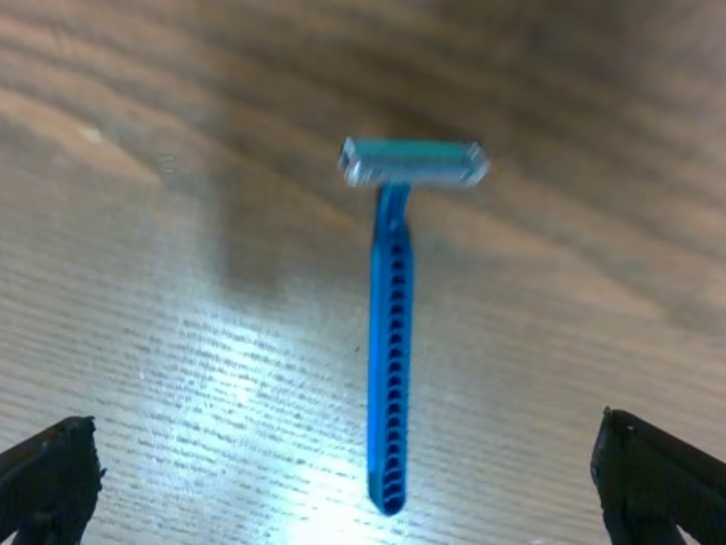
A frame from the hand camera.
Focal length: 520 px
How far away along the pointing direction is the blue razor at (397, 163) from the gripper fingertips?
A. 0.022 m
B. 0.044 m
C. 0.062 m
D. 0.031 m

C

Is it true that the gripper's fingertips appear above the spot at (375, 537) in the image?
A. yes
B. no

A

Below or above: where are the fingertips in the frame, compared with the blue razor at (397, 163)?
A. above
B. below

B

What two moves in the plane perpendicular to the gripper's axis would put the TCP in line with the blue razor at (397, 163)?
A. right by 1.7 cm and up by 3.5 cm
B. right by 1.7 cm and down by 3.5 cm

A

